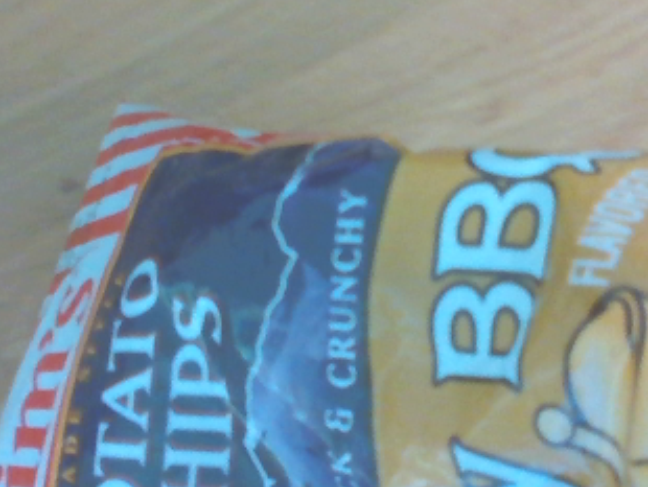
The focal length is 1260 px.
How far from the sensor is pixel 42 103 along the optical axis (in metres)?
0.341

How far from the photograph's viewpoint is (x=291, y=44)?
1.102 ft

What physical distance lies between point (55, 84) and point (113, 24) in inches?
0.90

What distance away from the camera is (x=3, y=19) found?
349 millimetres

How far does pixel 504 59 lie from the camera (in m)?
0.331

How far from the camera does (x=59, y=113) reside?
339mm

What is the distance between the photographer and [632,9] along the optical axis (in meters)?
0.331

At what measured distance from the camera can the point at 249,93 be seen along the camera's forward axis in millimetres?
335

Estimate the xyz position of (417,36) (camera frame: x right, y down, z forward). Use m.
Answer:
(0.025, -0.055, 0.334)

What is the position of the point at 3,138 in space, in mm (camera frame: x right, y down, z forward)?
(-86, -28, 340)

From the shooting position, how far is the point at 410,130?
32.9 cm

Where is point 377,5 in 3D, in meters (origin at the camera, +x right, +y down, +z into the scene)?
(0.014, -0.064, 0.336)

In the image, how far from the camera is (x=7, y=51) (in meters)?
0.346

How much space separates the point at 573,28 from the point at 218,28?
0.094 metres
